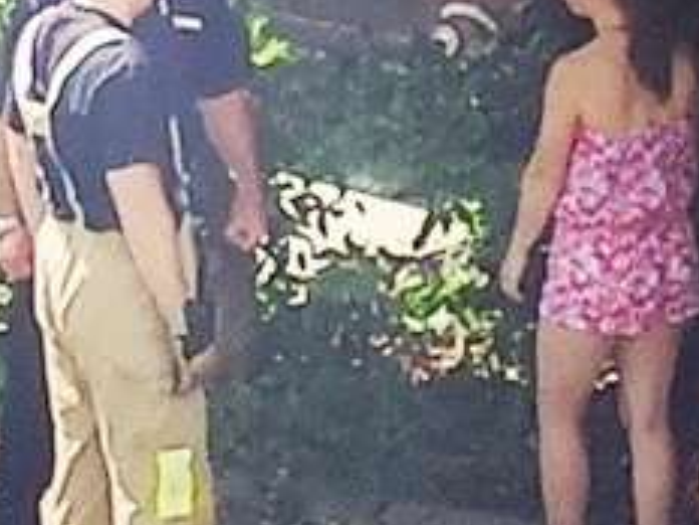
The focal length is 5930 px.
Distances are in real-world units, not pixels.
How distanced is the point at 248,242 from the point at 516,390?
75.7 inches

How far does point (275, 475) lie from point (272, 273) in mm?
548

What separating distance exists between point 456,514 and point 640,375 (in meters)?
1.27

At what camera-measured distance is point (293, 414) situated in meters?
15.4

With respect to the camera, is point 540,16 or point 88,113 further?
point 540,16

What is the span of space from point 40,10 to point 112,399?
3.18 ft

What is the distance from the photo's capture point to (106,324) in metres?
12.2

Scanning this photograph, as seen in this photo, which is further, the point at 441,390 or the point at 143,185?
the point at 441,390

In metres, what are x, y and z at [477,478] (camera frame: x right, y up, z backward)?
(0.33, -0.55, -15.27)

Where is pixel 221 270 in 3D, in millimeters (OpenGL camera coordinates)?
(-306, -18, -14154)

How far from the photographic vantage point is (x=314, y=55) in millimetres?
15149

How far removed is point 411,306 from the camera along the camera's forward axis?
1560cm

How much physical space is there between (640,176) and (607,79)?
0.80 feet

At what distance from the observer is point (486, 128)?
14.7 metres

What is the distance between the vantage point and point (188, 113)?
12.7 m

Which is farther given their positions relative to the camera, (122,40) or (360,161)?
(360,161)

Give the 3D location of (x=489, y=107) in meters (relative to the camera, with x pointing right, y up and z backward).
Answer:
(0.35, 0.39, -14.77)

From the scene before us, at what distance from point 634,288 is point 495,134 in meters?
1.14

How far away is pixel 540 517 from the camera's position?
49.0ft

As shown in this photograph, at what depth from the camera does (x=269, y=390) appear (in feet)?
50.8

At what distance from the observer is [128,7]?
39.7 feet
